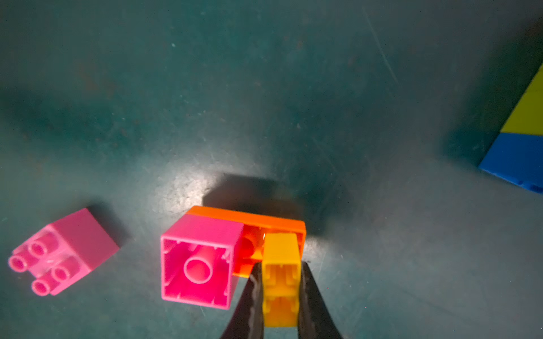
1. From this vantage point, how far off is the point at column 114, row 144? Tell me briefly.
Depth: 4.3 inches.
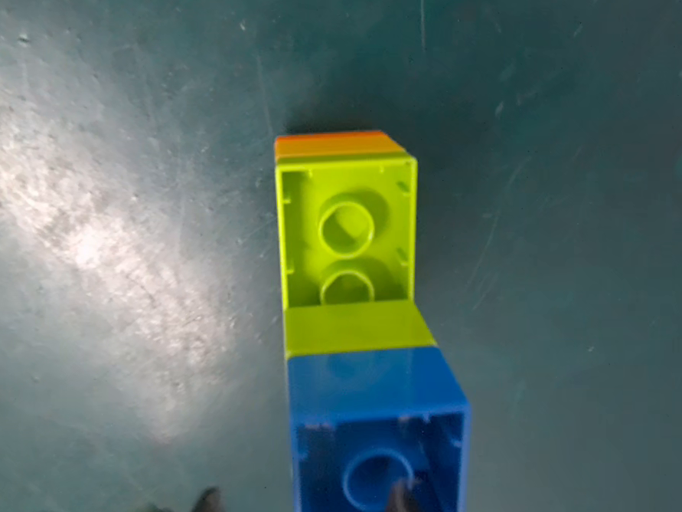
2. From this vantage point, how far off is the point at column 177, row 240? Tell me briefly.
Depth: 6.4 inches.
